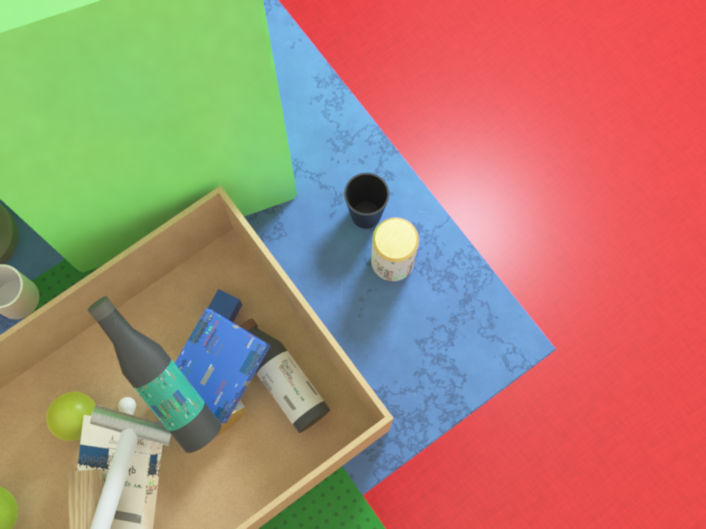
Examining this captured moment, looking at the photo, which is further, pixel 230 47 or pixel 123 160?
pixel 123 160

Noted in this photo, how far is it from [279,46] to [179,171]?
16.46 inches

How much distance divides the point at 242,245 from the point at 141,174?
30.1cm

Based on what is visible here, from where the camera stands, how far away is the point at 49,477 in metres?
1.427

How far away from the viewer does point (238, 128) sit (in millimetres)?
1221

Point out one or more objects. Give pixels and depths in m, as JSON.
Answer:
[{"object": "bottle", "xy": [157, 380], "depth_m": 1.247}, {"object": "bulb", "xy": [127, 405], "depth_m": 1.428}]

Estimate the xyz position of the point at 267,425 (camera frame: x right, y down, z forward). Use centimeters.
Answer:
(-12.6, 23.7, 144.5)

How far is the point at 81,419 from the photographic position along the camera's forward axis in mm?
1385

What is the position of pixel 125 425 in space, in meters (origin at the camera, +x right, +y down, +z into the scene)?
(-0.303, 0.214, 1.309)

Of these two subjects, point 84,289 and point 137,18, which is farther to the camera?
point 84,289

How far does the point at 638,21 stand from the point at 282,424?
4.559 ft

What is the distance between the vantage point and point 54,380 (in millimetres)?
1463

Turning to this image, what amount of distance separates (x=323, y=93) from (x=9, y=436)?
2.337 ft

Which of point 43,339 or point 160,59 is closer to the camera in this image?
point 160,59

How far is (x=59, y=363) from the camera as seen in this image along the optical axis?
147.0 cm

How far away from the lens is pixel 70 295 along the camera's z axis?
133.2cm

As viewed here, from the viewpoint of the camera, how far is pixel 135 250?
4.414 ft

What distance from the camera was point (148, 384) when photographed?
4.089 feet
